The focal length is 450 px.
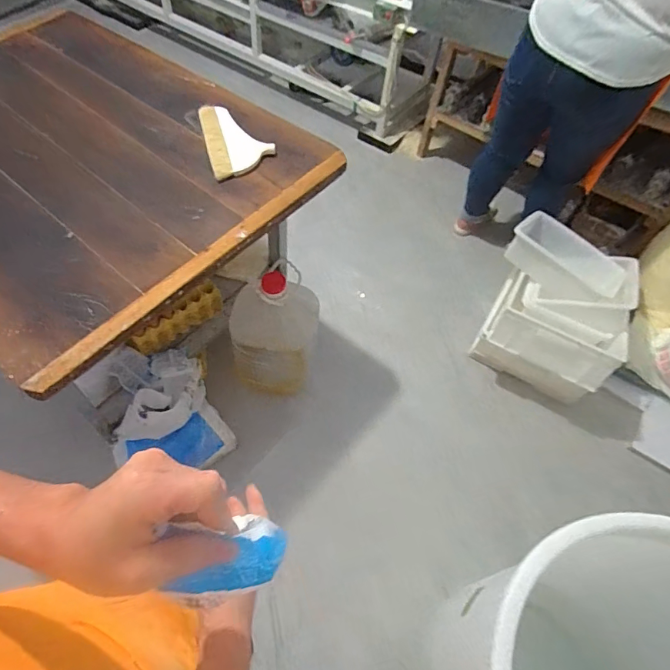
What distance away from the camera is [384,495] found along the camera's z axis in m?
1.51

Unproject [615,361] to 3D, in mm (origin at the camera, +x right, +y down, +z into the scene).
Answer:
(814, 77, 1480)

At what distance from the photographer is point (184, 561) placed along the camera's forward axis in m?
0.28

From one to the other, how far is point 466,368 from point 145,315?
126.9cm

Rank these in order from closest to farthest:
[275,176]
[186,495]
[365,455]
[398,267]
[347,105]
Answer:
1. [186,495]
2. [275,176]
3. [365,455]
4. [398,267]
5. [347,105]

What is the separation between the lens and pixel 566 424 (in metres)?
1.62

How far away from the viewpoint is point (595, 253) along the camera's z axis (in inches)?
70.06

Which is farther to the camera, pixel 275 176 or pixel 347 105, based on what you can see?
pixel 347 105

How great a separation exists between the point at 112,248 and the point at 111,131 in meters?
0.40

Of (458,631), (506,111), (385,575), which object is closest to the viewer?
(458,631)

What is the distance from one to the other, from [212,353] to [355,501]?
27.09 inches

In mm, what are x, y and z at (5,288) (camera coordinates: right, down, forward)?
(-679, -96, 831)

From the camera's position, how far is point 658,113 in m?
1.66

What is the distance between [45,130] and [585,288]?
1.72 metres

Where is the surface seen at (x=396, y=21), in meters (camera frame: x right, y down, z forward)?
(0.245, -1.379, 2.006)

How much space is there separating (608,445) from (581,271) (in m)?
0.61

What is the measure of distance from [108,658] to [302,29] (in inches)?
110.88

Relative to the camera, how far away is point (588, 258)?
1778 mm

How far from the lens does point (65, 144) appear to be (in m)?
1.10

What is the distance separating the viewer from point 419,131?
7.926 ft

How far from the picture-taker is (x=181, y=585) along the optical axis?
0.31m

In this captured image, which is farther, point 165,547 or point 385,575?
point 385,575
